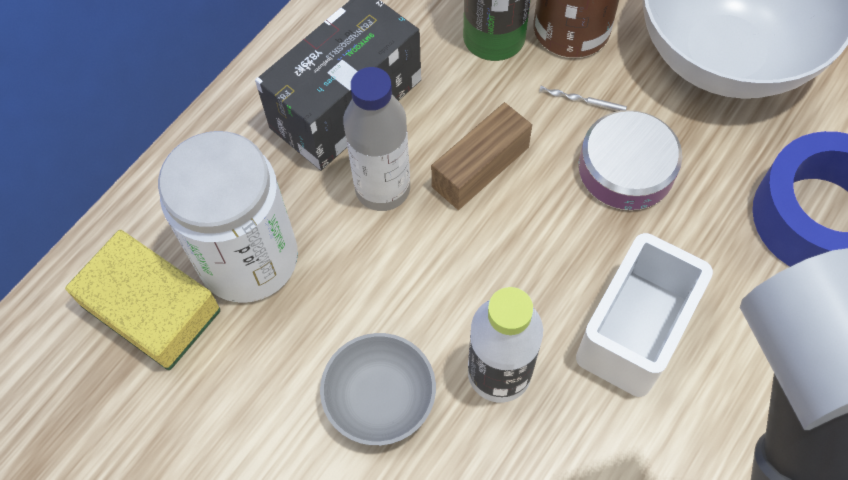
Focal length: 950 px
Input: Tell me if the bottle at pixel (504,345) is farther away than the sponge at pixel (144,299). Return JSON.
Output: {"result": false}
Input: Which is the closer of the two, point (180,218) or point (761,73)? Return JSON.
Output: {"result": "point (180,218)"}
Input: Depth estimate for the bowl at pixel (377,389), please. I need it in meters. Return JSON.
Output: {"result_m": 0.754}
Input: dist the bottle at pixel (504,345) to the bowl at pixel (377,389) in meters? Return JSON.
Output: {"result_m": 0.144}
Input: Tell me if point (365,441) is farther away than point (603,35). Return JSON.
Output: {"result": false}
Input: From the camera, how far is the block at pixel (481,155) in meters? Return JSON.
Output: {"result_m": 0.804}
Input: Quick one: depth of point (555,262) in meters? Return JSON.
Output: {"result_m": 0.803}
